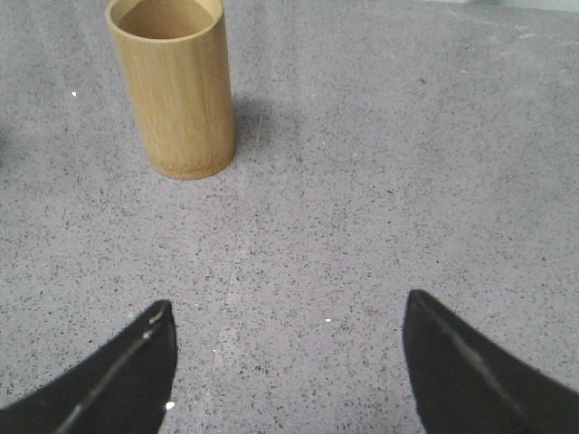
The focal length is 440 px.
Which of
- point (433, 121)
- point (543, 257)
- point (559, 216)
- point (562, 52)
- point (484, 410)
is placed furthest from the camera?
point (562, 52)

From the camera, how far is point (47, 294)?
0.309 m

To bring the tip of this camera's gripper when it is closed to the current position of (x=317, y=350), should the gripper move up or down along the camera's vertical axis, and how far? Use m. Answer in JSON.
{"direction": "down", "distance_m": 0.062}

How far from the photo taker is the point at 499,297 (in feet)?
1.054

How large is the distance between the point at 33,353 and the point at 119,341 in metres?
0.239

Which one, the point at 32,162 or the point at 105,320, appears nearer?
the point at 105,320

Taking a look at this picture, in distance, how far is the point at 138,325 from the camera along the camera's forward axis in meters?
0.097

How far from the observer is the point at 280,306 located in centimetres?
30.9

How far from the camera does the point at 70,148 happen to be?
40.1cm

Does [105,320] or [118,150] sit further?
[118,150]

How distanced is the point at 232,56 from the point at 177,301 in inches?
12.13

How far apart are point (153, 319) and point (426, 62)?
1.624 ft

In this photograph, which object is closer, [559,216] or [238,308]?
[238,308]

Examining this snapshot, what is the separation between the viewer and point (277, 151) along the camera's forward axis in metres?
0.411

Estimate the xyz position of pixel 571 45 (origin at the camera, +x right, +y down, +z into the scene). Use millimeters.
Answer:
(350, -198, 551)

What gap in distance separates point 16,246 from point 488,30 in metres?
0.570

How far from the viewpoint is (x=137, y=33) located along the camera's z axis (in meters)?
0.343

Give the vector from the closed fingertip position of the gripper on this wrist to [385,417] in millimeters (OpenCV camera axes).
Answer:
(56, 93, 150)

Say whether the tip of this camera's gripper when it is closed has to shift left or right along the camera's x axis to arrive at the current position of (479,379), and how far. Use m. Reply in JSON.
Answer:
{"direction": "right", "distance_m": 0.029}

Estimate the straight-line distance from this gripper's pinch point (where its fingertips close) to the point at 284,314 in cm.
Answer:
19.4

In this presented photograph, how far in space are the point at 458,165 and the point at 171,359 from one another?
1.183ft

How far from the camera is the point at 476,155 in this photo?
417mm

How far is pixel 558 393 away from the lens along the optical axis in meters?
0.069

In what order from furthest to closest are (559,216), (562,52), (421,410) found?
(562,52) > (559,216) > (421,410)

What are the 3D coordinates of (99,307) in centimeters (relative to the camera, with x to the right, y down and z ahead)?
(-12.6, 6.9, 30.4)

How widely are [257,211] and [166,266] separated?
0.084 metres

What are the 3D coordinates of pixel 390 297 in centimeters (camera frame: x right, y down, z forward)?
(7.4, 6.4, 31.8)
